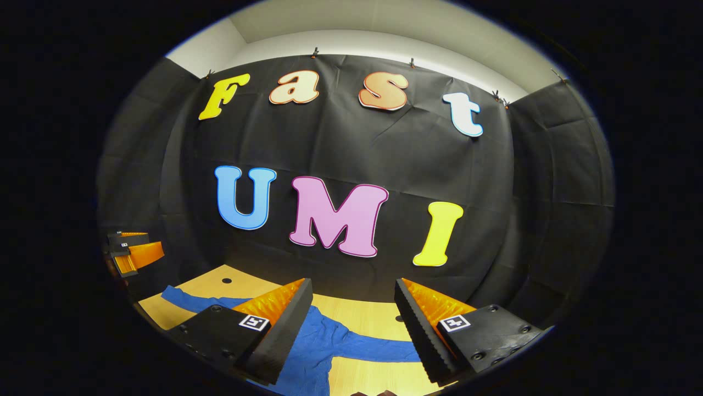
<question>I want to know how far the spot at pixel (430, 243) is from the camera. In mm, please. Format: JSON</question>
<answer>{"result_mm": 636}</answer>
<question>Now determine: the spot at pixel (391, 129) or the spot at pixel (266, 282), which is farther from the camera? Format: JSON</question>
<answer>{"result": "spot at pixel (266, 282)"}</answer>
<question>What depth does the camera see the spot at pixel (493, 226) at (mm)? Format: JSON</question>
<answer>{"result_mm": 621}</answer>
